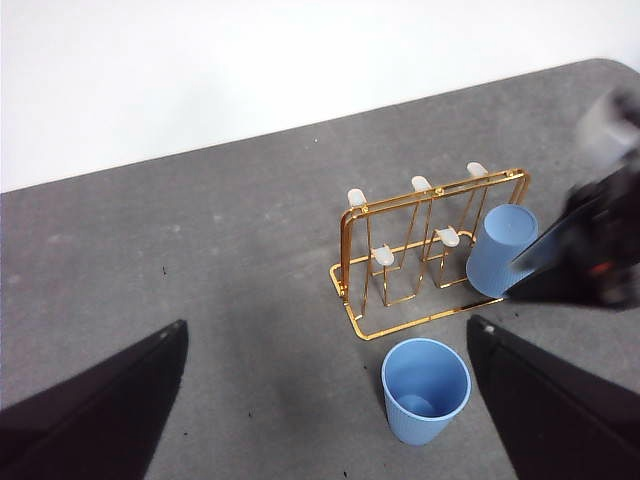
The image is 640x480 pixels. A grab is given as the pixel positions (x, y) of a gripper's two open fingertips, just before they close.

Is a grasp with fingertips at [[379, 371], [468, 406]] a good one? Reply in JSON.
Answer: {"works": true}

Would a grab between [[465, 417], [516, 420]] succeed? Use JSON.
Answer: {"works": false, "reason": "finger_hits_object"}

